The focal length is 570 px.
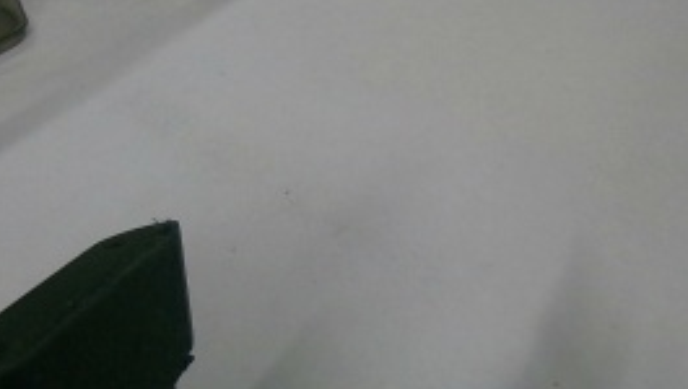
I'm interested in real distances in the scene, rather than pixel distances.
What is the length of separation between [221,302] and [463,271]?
0.06 meters

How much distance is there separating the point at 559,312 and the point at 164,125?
117 mm

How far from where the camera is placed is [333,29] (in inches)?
7.78

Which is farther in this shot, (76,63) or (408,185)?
(76,63)

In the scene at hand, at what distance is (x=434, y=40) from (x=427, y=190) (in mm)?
70

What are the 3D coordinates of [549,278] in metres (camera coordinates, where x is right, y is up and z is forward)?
(0.053, -0.022, 0.139)

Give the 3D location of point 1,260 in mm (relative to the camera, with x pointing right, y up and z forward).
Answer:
(-75, -15, 134)

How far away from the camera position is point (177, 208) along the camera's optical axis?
146 millimetres

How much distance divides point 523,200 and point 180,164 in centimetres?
9.4

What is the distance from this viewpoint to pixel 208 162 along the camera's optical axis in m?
0.16

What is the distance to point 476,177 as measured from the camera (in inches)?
6.28

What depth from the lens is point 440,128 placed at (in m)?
0.17

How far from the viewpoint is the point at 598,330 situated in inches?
5.16

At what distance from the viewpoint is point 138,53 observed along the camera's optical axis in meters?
0.18

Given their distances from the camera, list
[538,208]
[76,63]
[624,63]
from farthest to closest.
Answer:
[624,63], [76,63], [538,208]

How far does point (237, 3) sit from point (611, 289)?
153mm

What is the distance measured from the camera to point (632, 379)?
0.404 ft

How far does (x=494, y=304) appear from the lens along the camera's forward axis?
134 millimetres

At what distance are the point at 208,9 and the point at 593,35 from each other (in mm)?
143

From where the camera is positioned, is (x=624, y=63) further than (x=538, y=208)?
Yes

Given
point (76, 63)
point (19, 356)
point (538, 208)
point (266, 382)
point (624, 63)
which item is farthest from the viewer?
point (624, 63)

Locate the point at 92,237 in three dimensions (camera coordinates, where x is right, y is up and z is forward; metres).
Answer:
(-0.058, -0.010, 0.139)

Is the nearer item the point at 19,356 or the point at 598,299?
the point at 19,356
